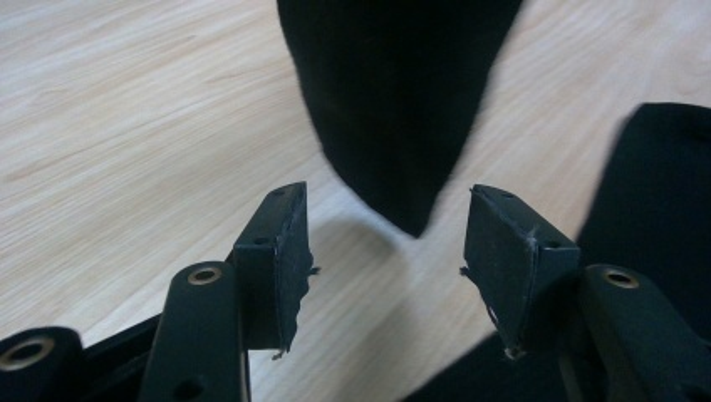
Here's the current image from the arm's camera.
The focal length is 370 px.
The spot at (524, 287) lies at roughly 8 centimeters from the camera.
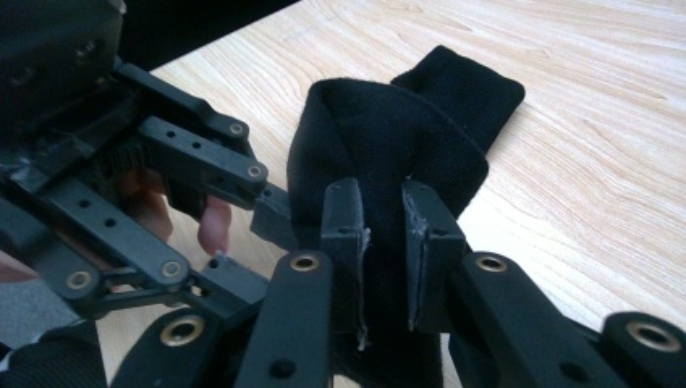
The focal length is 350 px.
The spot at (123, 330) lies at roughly 21 centimeters from the camera.
